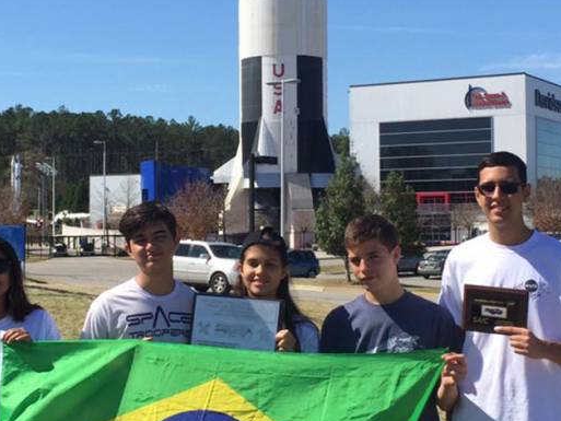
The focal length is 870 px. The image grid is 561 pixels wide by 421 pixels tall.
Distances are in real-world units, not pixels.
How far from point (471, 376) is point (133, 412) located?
149 centimetres

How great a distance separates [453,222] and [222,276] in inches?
1718

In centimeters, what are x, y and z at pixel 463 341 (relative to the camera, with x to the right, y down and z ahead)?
(81, 59, 391)

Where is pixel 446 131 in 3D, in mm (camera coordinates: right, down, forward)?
(14967, -7079, 79940)

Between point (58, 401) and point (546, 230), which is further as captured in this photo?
point (546, 230)

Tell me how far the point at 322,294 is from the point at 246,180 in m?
40.5

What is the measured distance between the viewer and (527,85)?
78744 mm

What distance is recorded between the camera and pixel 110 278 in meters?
36.9

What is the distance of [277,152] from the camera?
222ft

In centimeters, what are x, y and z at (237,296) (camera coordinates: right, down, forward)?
(-20, 40, 401)

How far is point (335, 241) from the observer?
40.9 meters

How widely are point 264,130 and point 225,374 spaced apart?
207 ft

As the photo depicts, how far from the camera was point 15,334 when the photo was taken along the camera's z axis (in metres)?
3.89

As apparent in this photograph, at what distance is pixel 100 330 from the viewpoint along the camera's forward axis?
409cm

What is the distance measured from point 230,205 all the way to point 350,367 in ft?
223

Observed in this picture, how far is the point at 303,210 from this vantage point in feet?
231

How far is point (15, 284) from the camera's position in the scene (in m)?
4.05

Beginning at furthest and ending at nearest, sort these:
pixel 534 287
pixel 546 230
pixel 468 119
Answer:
pixel 468 119, pixel 546 230, pixel 534 287

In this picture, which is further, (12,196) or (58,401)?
(12,196)

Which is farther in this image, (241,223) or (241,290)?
(241,223)

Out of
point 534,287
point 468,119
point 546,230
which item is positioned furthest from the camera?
point 468,119

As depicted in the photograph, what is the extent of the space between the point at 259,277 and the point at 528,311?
1215 mm

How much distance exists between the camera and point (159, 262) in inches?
161
